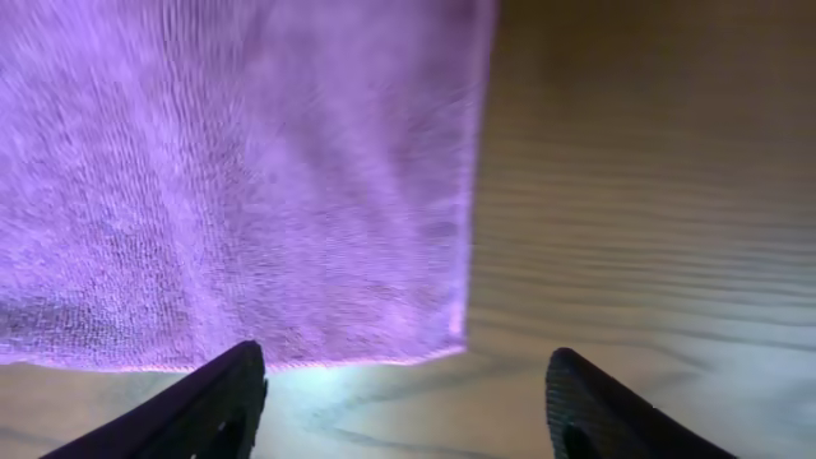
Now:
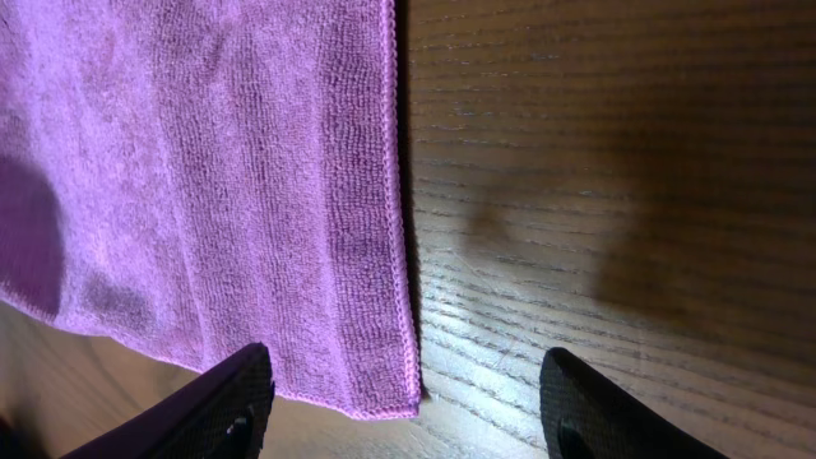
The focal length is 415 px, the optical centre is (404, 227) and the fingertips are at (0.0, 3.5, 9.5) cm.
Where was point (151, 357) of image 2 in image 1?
[109, 371]
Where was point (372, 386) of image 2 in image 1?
[427, 335]
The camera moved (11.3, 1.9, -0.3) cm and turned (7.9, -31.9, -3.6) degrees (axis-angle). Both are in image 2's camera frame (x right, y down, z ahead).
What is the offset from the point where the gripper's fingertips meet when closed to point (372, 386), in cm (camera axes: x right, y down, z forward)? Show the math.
In image 1: (427, 335)
Lens distortion: small
Corrected for the turn = (427, 335) rotated by (-7.9, 31.9, 3.6) degrees = (693, 443)
Shift in x = 693 - 372 = 321 px
Pixels from centre = 693 - 404 = 289 px
Depth = (focal length * move right - pixels from centre * move ahead) / shift = (415 * 11.3 - 289 * (-0.3)) / 321 = (4689.5 - (-86.7)) / 321 = 4776.2 / 321 = 14.9 cm
Right of the camera = (x - centre x) * depth / focal length = (372 - 404) * 14.9 / 415 = -1.1 cm
Down from the camera = (y - centre y) * depth / focal length = (386 - 227) * 14.9 / 415 = 5.7 cm
Offset = (right, down, depth) - fingertips = (-1.1, 5.7, 14.9) - (0.0, 3.5, 9.5) = (-1.1, 2.2, 5.4) cm
If I closed now, would that point be between the fingertips? no
